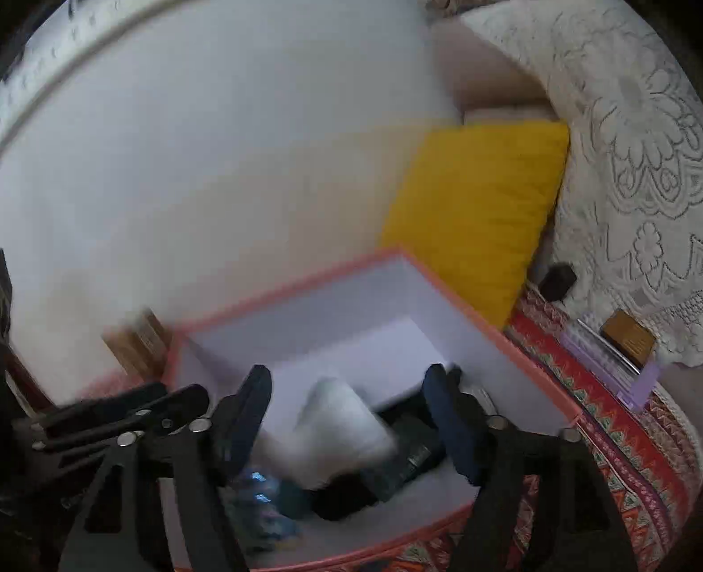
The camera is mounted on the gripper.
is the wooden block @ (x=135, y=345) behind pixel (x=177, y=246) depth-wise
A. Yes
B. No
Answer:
B
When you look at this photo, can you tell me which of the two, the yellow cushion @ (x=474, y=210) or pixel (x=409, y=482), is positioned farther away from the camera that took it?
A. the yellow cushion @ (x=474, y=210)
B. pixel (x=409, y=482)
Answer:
A
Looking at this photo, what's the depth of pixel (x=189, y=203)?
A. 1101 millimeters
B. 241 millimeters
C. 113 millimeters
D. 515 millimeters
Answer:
D
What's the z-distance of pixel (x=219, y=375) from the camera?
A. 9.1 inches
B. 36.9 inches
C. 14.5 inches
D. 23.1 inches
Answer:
C
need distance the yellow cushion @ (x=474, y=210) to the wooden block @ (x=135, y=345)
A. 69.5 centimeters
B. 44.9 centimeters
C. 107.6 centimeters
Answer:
A
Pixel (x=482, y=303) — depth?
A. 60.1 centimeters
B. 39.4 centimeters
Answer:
B
